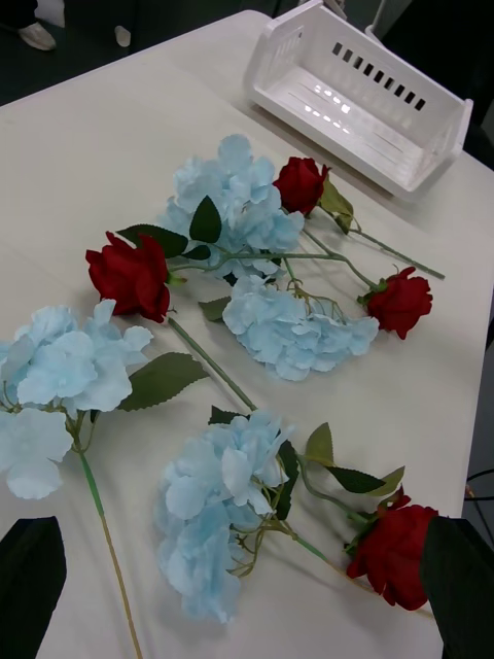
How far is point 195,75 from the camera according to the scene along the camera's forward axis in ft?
2.29

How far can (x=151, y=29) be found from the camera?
2.11 metres

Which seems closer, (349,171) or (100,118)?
(100,118)

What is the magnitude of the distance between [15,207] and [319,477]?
43.4 cm

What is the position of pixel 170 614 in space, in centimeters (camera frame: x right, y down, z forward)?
(-5.7, 21.8, 30.6)

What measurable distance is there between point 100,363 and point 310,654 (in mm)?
290

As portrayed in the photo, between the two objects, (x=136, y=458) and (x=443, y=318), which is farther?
(x=443, y=318)

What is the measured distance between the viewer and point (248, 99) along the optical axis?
0.72 m

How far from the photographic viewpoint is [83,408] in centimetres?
25.4

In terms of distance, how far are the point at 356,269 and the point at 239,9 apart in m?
2.88

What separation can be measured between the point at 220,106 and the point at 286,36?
0.576 feet

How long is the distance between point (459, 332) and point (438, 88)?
508mm

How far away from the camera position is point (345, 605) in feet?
1.16

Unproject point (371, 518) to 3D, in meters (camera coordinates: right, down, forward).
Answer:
(0.116, 0.174, 0.369)

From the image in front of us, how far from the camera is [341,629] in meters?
0.34

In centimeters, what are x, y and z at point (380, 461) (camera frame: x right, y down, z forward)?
(14.7, 14.4, 43.8)

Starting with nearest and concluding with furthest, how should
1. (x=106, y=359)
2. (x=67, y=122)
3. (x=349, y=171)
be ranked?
(x=106, y=359) < (x=67, y=122) < (x=349, y=171)

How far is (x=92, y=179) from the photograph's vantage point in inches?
19.64

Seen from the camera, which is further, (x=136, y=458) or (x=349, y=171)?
(x=349, y=171)

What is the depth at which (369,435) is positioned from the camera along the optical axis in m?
0.45

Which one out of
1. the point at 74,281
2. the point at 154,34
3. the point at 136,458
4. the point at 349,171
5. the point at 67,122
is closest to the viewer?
the point at 136,458

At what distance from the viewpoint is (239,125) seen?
0.67 m

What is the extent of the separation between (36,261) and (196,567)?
0.33 metres
